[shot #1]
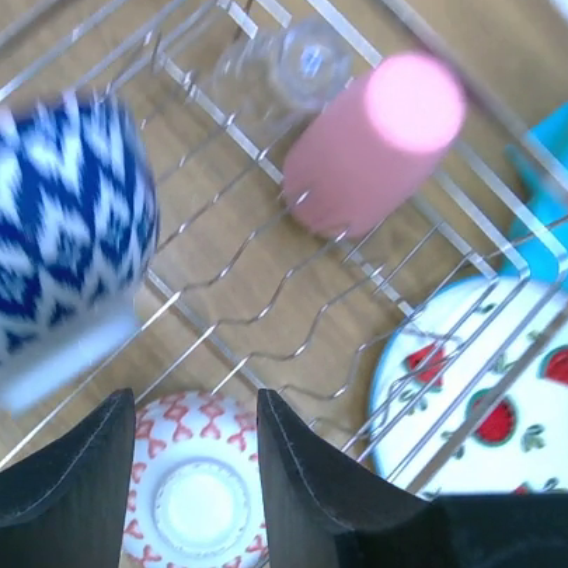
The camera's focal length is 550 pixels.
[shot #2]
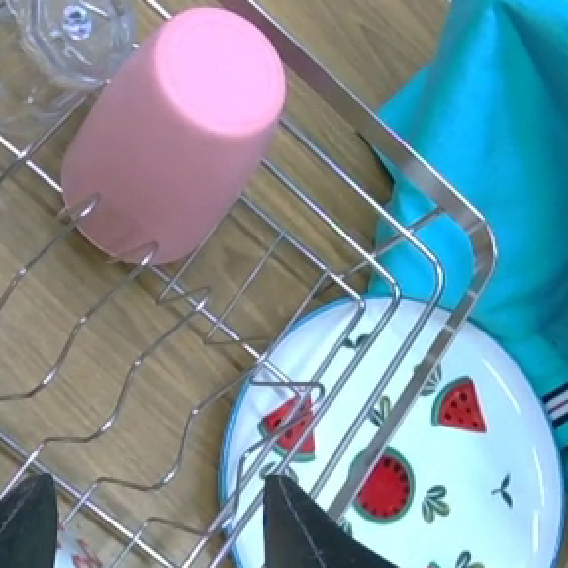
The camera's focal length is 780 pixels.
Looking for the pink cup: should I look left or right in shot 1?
right

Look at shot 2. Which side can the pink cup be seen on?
left

